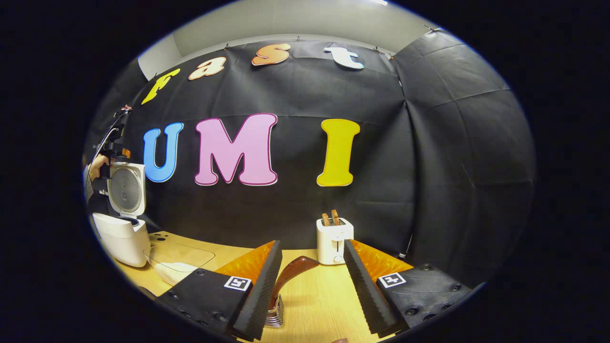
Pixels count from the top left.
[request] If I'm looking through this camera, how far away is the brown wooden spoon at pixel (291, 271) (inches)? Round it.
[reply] 7 inches
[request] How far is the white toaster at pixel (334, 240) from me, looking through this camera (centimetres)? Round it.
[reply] 43 centimetres
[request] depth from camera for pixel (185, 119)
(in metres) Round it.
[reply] 0.49 metres
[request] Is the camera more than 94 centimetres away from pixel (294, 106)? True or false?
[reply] False
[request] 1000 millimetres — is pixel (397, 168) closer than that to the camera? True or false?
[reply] True
